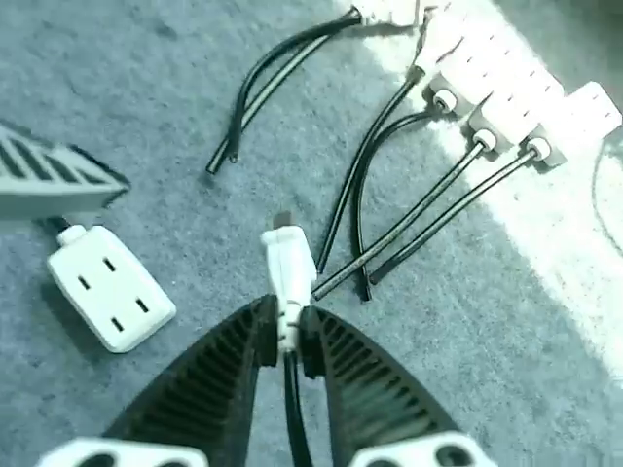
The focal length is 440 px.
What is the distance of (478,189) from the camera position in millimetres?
242

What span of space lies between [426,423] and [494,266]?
0.17 meters

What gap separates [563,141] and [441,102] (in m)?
0.07

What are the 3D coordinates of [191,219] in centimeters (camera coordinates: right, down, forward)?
(-6.2, -0.7, 20.9)

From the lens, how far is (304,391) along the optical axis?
205mm

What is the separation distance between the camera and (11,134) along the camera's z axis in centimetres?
7.3

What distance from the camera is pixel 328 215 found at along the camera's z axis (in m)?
0.22

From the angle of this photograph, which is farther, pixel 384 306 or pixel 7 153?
pixel 384 306

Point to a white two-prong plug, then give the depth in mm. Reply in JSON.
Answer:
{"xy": [287, 263], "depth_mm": 144}

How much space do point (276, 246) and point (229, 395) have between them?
0.07m

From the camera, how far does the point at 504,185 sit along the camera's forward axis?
0.25 m

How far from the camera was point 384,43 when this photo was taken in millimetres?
250

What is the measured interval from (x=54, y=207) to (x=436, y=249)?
189mm

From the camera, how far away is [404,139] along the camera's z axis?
0.24 metres

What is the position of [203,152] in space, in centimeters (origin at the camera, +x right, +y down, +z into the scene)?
(-5.8, -4.0, 21.7)

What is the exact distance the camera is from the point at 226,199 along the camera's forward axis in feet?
0.70

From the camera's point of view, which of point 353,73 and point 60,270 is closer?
point 60,270

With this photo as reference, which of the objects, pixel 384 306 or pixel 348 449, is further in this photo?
pixel 384 306
